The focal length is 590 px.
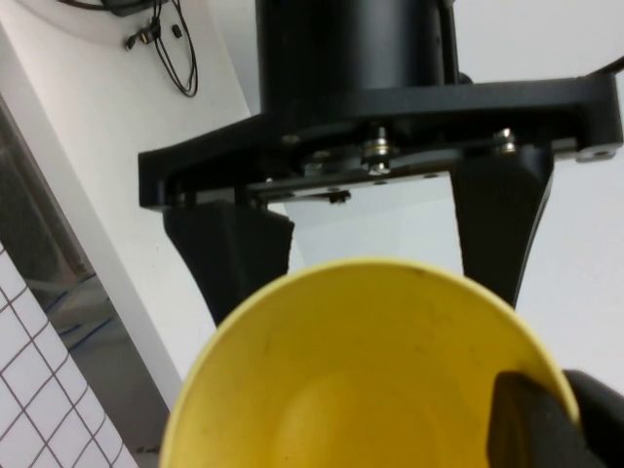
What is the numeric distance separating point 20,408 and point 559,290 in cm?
79.2

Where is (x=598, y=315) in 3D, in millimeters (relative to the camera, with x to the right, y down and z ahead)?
(474, 121, 961)

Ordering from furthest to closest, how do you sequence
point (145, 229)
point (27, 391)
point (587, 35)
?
point (587, 35) → point (145, 229) → point (27, 391)

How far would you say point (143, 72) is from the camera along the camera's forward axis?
0.67 meters

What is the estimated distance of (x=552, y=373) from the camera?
99 millimetres

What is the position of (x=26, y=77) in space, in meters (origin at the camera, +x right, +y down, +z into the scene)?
(-0.224, -0.132, 0.479)

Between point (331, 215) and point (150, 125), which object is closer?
point (150, 125)

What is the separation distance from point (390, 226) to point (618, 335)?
0.41 meters

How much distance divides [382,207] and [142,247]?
54.8cm

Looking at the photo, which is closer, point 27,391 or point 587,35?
point 27,391

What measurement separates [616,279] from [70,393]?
31.54 inches

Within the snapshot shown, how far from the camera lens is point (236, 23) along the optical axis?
90.1 cm

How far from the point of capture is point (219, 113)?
871 millimetres

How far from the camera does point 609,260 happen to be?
35.87 inches

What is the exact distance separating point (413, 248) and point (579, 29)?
438 mm

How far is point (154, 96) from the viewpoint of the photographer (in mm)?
680

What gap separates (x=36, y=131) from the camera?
501 millimetres

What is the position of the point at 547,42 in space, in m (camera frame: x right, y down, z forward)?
(0.329, -0.269, 0.805)

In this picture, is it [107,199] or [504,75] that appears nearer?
[107,199]

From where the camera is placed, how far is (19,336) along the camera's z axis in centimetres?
49.6

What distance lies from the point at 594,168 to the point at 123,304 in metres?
0.67

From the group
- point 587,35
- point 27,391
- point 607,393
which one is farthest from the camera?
point 587,35

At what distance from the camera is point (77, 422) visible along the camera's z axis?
0.54 meters
